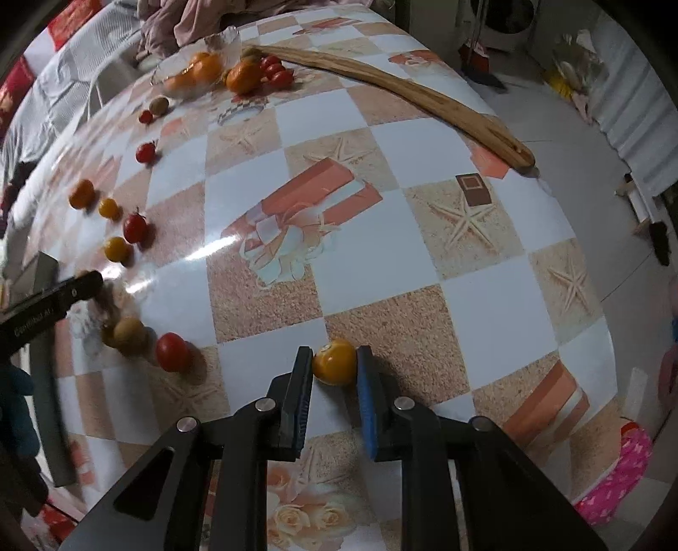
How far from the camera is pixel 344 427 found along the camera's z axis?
0.404ft

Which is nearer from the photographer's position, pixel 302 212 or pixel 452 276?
pixel 452 276

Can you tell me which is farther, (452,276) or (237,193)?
(237,193)

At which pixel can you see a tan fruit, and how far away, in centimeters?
(129,333), 13.2 centimeters

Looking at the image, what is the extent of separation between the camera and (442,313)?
13.2cm

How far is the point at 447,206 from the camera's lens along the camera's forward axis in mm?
146

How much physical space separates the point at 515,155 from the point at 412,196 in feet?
0.308

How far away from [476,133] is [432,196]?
0.073 meters

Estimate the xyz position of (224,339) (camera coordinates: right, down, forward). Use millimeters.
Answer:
(-64, 30, 143)

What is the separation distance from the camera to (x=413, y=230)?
0.475 ft

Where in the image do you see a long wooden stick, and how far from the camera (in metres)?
(407, 91), 0.163 metres

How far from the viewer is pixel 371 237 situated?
5.78 inches

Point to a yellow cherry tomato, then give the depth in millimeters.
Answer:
[335, 361], 108 millimeters

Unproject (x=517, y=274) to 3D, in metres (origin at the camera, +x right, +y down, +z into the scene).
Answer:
(0.112, -0.009, 0.129)

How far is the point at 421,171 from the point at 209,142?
0.589ft

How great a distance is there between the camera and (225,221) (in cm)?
16.2

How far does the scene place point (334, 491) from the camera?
113mm

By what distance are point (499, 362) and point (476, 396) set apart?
23 mm

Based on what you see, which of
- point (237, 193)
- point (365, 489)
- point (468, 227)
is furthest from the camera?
point (237, 193)

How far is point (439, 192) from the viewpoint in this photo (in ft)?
0.488

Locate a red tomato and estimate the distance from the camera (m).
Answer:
[172,352], 0.127 m
